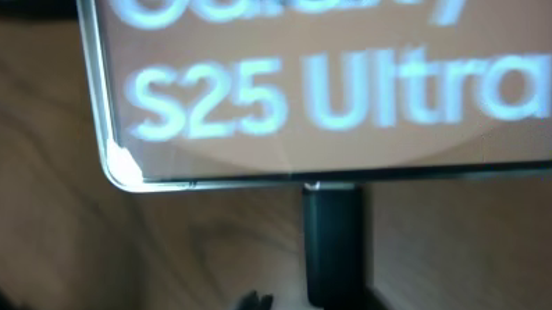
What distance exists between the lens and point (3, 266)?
45.9 centimetres

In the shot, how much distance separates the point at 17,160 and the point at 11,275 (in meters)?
0.118

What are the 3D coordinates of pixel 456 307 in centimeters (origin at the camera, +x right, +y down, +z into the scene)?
(11.9, 10.0, 28.9)

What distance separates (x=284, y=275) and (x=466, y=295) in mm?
129

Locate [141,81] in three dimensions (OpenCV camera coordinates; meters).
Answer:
(-0.021, -0.012, 0.073)

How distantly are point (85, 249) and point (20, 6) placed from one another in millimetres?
372

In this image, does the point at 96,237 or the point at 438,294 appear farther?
the point at 96,237

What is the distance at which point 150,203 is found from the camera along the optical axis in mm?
404

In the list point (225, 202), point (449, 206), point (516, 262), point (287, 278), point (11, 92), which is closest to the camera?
point (516, 262)

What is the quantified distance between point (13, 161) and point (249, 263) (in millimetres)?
298

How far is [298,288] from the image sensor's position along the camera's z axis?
334mm

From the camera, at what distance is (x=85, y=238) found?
0.425 meters

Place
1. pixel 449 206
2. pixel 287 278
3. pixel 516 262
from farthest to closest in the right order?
pixel 287 278, pixel 449 206, pixel 516 262

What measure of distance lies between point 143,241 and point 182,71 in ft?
1.159

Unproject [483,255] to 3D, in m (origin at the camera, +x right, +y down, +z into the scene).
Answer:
(0.136, 0.066, 0.289)

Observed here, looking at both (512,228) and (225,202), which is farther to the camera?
(225,202)

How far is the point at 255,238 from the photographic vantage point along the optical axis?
35.6cm

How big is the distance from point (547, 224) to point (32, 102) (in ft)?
1.620

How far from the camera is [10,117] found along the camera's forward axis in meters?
0.502

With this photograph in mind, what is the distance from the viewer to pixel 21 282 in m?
0.445

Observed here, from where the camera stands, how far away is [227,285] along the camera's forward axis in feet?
1.173

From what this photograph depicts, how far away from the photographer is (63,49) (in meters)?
0.493

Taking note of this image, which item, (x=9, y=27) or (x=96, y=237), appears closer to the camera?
(x=96, y=237)
